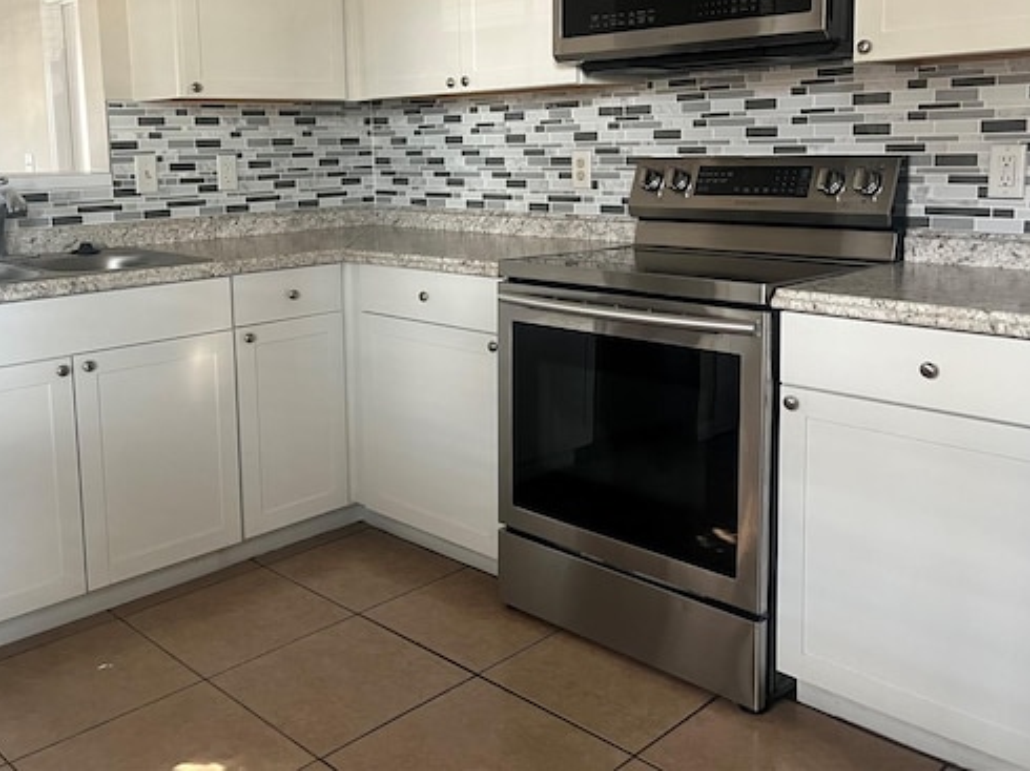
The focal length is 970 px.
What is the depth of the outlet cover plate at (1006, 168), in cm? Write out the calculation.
Edges: (1006, 144), (1006, 199)
Physical span ≈ 11.6 cm
Span in the image = 199 − 144 = 55 px
Distance = focal length × physical span ÷ span in the image = 970 × 11.6 ÷ 55 = 204.6 cm
